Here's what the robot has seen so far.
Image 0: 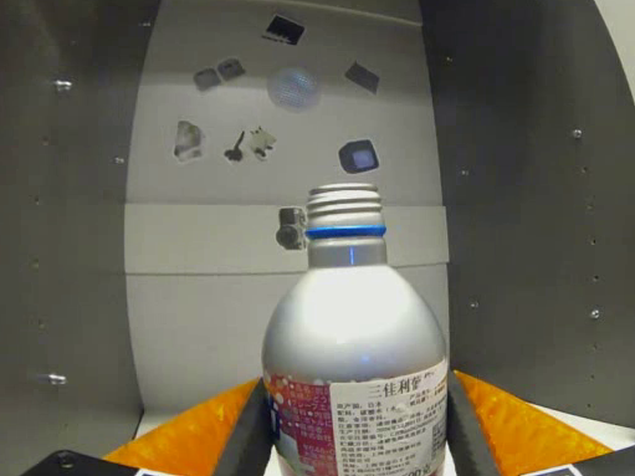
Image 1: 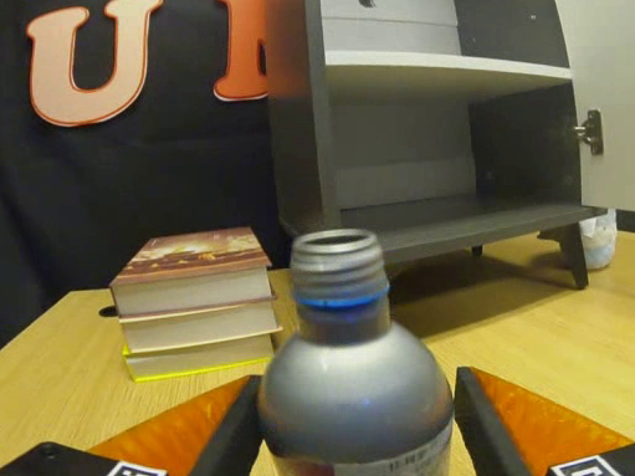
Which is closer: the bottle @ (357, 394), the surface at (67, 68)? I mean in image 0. The bottle @ (357, 394)
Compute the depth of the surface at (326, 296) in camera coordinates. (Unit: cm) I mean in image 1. 10.3 cm
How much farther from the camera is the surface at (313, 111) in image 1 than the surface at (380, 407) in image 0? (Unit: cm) 21.7 cm
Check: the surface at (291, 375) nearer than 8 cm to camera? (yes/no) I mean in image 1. No
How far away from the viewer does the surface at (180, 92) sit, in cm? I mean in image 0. 37.7 cm
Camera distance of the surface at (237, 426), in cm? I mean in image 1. 11.4 cm
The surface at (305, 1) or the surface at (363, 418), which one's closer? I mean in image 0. The surface at (363, 418)
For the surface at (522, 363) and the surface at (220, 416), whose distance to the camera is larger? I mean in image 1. The surface at (522, 363)
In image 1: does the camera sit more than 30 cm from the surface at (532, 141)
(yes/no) Yes
